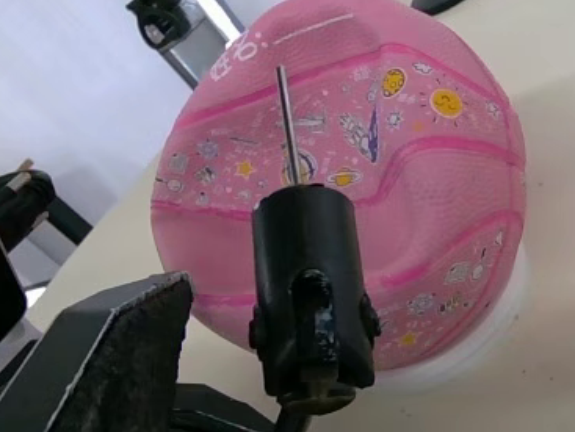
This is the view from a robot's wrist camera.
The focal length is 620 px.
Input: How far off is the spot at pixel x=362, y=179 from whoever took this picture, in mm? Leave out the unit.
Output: 249
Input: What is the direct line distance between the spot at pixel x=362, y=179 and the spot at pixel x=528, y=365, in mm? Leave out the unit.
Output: 104
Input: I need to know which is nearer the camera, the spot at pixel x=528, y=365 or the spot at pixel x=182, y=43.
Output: spot at pixel x=528, y=365
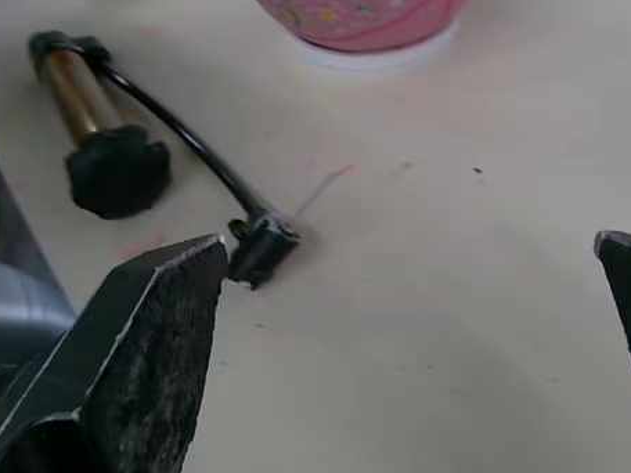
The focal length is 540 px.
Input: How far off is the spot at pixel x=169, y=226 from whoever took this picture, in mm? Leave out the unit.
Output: 269
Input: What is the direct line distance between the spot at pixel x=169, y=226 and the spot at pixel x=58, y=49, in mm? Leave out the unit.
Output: 157
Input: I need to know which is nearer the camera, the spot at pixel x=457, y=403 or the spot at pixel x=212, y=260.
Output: spot at pixel x=212, y=260
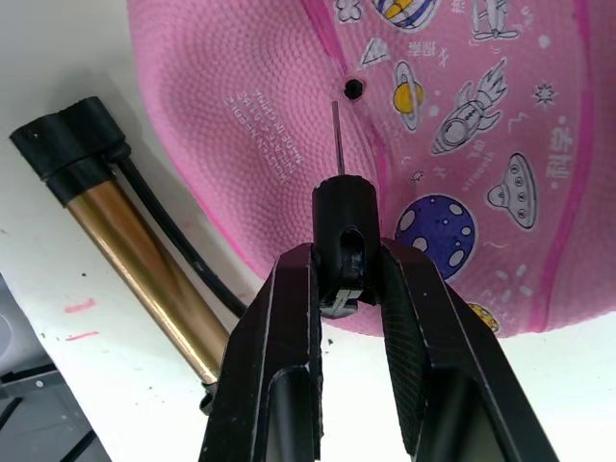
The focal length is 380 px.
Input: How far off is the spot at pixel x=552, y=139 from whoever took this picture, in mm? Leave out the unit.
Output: 82
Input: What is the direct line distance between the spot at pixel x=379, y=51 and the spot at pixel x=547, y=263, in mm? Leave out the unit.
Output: 68
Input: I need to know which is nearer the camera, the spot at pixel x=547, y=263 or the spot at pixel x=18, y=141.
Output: spot at pixel x=547, y=263
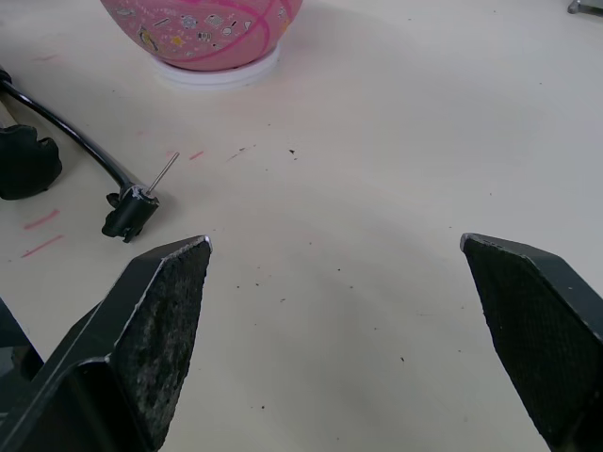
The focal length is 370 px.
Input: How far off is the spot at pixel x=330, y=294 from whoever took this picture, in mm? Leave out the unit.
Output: 181
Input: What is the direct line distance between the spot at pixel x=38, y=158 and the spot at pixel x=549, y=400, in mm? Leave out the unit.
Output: 267
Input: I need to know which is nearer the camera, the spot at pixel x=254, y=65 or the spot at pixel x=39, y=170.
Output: spot at pixel x=39, y=170
